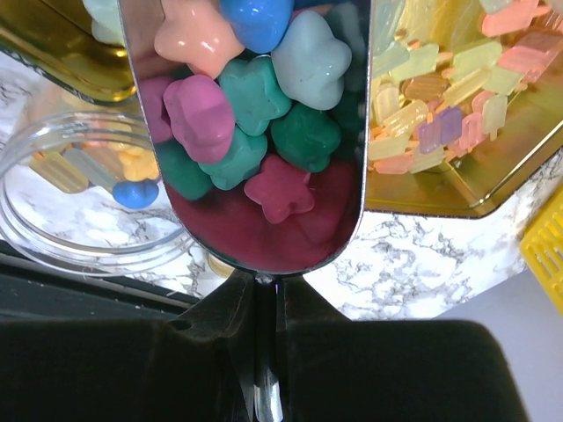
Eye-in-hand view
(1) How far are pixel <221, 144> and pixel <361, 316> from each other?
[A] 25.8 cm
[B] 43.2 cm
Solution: [B]
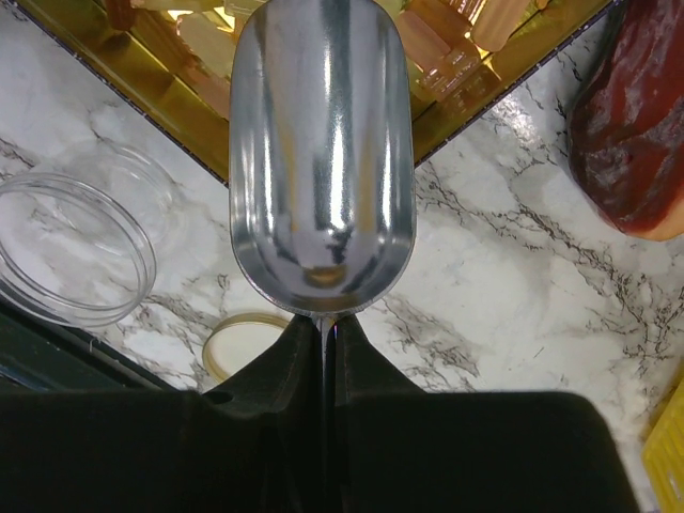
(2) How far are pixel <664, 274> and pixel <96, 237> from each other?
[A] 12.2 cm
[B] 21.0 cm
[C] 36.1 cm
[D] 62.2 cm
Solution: [C]
